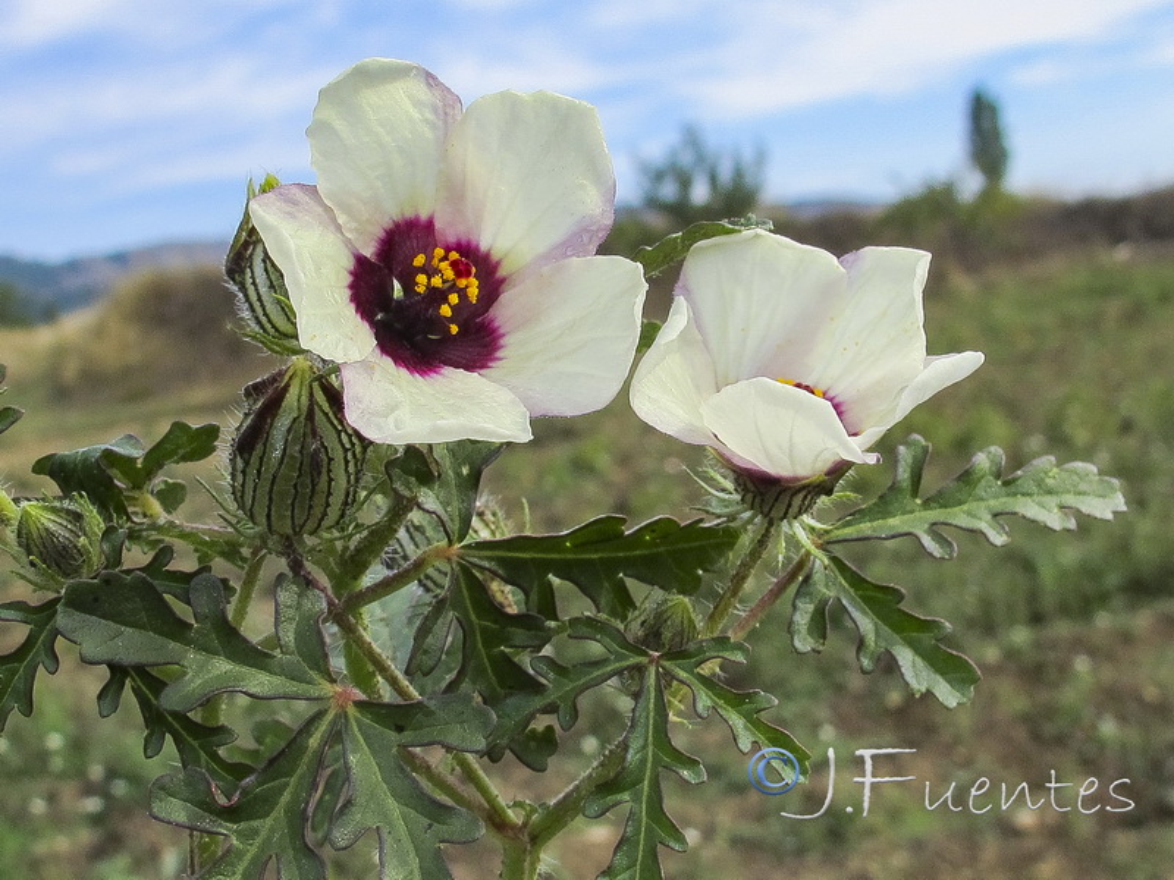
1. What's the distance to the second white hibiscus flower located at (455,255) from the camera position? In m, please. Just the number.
0.209
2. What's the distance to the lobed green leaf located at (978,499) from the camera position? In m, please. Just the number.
0.231
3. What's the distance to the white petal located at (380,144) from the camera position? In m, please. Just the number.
0.198
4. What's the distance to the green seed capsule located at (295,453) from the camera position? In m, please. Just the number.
0.192
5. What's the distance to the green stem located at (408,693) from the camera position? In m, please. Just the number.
0.205
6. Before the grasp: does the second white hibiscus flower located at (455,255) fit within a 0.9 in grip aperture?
nope
